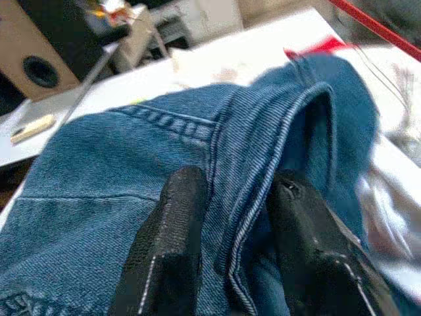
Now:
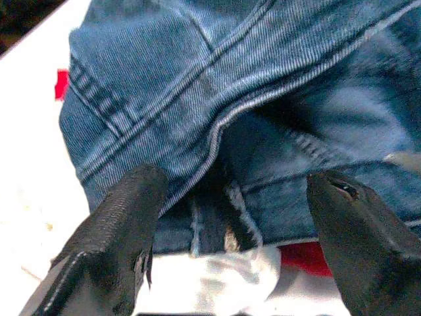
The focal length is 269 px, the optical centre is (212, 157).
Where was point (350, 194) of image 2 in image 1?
on the gripper
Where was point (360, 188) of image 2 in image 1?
on the gripper
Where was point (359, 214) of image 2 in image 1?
on the gripper
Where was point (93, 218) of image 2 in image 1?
on the gripper
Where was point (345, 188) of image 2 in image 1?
on the gripper
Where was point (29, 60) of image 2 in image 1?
out of view
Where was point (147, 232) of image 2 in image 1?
on the gripper
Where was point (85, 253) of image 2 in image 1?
on the gripper
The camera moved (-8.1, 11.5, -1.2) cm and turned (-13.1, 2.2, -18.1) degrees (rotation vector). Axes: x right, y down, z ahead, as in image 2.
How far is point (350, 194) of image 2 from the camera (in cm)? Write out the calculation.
Match in image 1: it moves with the camera, so can't triangulate
Depth by eye: about 7.7 cm
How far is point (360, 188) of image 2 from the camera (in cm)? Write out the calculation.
Match in image 1: it moves with the camera, so can't triangulate
Depth by eye: about 7.9 cm
